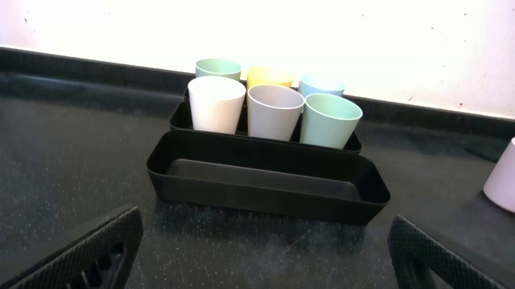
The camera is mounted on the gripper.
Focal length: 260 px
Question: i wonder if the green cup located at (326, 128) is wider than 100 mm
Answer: nope

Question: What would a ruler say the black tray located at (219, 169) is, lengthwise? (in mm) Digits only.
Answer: 262

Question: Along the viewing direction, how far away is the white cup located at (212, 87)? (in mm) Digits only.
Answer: 362

